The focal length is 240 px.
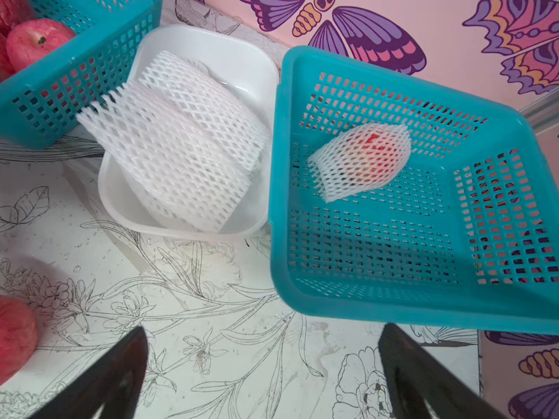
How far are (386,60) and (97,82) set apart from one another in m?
0.432

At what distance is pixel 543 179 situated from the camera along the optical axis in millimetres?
311

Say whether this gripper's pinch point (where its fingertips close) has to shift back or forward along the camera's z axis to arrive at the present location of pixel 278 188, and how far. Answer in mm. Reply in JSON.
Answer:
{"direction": "forward", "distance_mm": 106}

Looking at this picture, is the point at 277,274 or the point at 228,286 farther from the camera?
the point at 228,286

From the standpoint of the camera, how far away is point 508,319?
0.734ft

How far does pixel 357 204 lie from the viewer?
1.132 ft

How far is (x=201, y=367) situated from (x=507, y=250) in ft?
1.304

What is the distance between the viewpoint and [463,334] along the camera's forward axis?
1.086 feet

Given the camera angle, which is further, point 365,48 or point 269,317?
point 365,48

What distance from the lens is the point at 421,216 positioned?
37.1cm

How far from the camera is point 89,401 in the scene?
62 mm

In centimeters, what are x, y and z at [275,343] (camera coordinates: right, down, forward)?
(-0.6, 13.6, 26.1)

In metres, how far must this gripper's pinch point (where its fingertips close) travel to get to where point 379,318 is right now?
0.131

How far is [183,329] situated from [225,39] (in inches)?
12.63

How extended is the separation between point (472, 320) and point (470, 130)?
0.865ft

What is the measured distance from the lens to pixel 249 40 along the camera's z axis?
389 mm

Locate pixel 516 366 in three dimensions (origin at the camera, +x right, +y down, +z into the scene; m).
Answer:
(0.313, 0.194, 0.338)

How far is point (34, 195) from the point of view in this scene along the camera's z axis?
0.766ft

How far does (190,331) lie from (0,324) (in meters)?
0.142

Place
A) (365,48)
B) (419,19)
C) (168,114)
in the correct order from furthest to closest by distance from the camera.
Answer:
(365,48) > (419,19) > (168,114)

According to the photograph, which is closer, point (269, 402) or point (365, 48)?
point (269, 402)

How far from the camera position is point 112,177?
206 mm

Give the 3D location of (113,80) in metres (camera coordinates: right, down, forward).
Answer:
(-0.188, -0.135, 0.252)

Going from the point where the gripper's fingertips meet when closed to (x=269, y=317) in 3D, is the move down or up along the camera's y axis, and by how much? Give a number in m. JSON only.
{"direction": "down", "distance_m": 0.064}

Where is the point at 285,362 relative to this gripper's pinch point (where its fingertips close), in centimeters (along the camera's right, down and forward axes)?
(1.2, 10.5, 16.2)

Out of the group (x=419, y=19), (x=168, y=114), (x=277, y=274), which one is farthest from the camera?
(x=419, y=19)

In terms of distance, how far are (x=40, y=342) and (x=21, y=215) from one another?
11.9 centimetres
